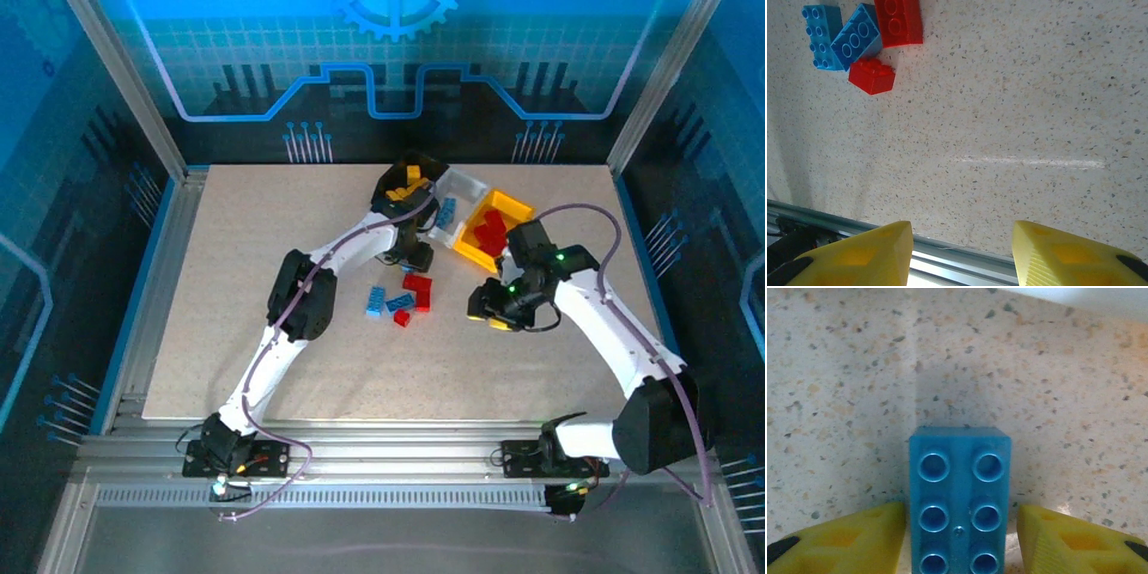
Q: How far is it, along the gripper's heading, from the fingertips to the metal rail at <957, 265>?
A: 14.3 cm
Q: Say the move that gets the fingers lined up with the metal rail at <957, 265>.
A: Left by 0.3 cm, then down by 21.5 cm
